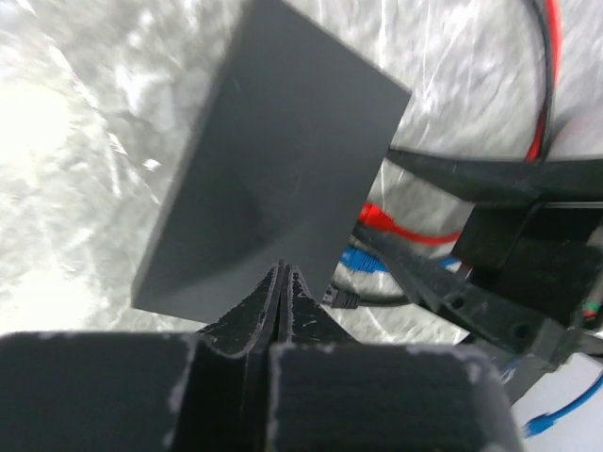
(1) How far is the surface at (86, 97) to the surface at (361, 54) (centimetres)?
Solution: Around 14.9 cm.
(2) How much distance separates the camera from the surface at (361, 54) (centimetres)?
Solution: I'd say 21.6 cm.
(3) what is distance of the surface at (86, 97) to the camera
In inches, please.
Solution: Estimated at 6.5 in.
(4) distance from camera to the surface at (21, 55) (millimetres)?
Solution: Looks like 152 mm.
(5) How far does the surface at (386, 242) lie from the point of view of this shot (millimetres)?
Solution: 213 mm or so.
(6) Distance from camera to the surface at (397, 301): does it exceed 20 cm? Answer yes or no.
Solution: yes
